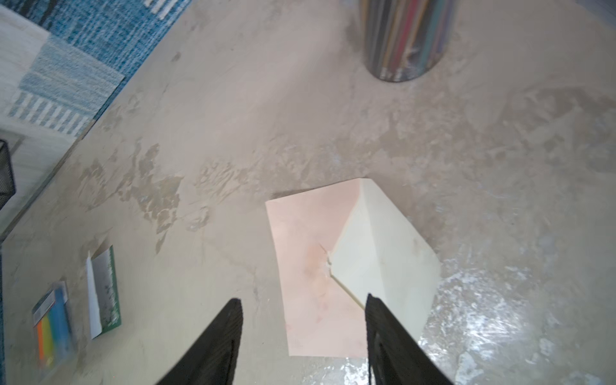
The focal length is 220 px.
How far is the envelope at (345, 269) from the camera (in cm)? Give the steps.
True size ~ 16.4 cm
Edge pixels: (279, 280), (437, 256)
Apparent size = sqrt((437 - 279)**2 + (280 - 256)**2) = 160 px
Depth = focal length * true size / apparent size = 220 * 16.4 / 160 = 22.5 cm
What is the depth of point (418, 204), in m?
0.21
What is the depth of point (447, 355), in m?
0.18
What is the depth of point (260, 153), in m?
0.29
